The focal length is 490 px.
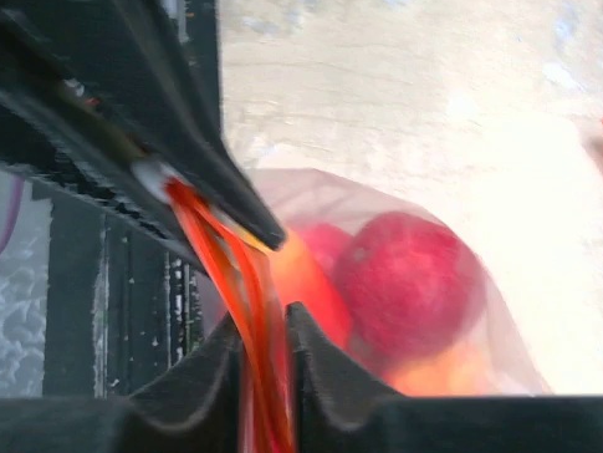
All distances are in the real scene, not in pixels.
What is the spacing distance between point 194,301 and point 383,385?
0.954ft

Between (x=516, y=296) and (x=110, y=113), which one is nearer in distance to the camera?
(x=110, y=113)

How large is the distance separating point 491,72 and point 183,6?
0.260 m

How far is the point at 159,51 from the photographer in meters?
0.122

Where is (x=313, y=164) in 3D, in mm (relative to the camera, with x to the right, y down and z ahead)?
(9, -46, 371)

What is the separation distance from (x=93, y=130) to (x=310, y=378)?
0.065 metres

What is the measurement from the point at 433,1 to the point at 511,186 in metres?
0.159

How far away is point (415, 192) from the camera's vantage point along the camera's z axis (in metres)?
0.354

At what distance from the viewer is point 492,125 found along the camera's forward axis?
0.359 m

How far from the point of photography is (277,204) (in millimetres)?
363

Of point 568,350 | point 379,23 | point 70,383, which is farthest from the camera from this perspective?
point 379,23

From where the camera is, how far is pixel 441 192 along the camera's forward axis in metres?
0.351

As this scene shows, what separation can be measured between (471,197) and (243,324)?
268mm

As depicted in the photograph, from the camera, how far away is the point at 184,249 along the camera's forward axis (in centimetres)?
12.1

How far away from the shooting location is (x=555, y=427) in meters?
0.033

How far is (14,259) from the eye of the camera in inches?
14.82

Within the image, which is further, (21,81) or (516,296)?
(516,296)

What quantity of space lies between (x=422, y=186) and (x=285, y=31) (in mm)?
170

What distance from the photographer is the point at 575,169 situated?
342 mm

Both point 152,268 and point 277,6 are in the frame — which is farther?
point 277,6

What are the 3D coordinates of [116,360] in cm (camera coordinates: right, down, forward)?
(-13.6, 9.8, 34.5)

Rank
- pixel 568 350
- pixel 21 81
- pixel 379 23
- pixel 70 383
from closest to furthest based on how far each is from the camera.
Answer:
pixel 21 81
pixel 568 350
pixel 70 383
pixel 379 23

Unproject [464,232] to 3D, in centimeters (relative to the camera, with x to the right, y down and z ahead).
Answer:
(11.1, 0.4, 34.1)
